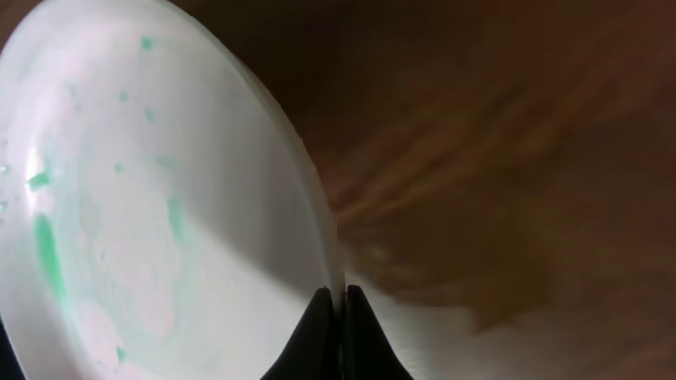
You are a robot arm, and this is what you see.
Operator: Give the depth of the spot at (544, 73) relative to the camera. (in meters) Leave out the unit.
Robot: 0.255
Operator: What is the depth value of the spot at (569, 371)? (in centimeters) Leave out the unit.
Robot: 27.0
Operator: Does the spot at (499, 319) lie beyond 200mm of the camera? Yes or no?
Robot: yes
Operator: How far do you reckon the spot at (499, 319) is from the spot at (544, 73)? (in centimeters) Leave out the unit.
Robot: 17.9
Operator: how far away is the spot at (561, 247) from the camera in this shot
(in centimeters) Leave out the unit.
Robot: 26.3
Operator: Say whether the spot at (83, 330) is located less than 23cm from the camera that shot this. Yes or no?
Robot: yes
